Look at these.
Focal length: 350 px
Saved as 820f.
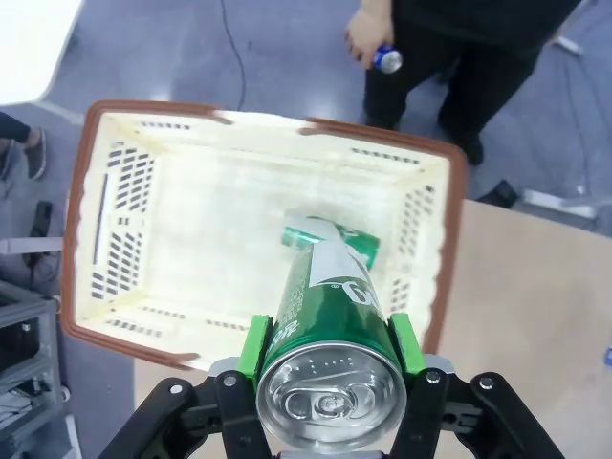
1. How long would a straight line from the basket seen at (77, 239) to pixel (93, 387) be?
approx. 1.58 metres
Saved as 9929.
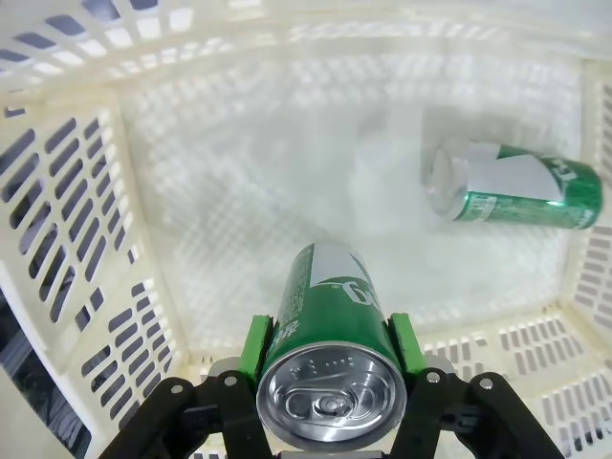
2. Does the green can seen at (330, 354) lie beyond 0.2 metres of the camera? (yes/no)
no
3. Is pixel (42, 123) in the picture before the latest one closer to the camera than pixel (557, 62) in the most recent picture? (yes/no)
no
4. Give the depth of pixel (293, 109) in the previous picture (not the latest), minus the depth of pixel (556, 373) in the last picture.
1.16 metres
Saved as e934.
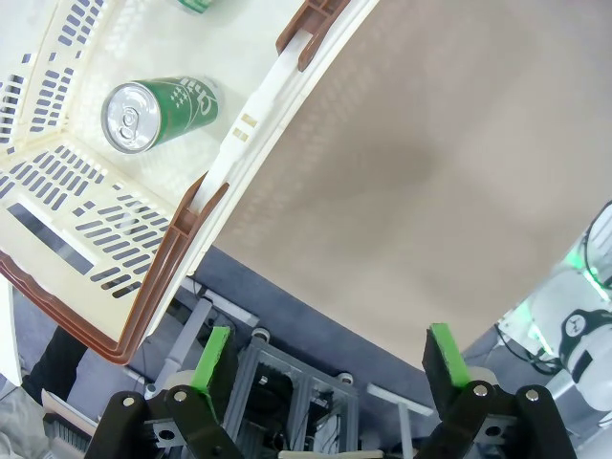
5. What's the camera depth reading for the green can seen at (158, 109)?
approx. 0.20 metres
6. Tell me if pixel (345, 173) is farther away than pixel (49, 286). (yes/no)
yes
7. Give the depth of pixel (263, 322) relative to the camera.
approx. 1.61 metres
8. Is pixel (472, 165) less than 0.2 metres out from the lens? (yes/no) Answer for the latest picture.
no
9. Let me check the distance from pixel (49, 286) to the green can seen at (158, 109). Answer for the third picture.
approx. 0.15 metres
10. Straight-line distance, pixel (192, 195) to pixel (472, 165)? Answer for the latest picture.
approx. 0.29 metres
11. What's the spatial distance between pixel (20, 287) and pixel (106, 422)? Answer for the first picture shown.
approx. 0.82 metres
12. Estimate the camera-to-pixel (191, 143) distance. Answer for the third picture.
approx. 0.35 metres
